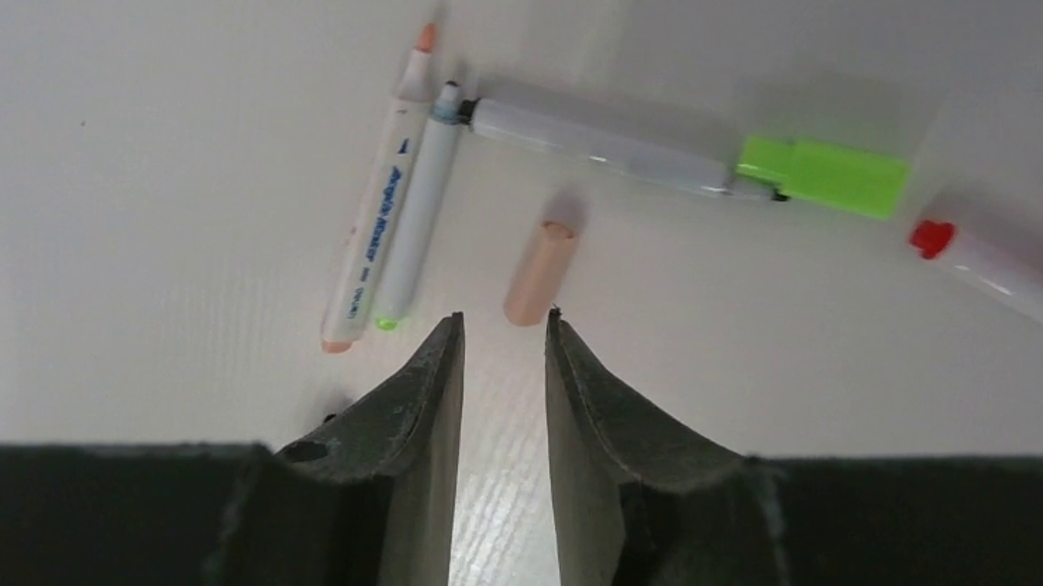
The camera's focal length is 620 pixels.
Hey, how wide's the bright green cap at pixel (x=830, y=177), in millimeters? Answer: 14 mm
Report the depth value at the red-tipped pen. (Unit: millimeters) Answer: 138 mm
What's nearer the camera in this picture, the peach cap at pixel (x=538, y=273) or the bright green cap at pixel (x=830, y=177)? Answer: the bright green cap
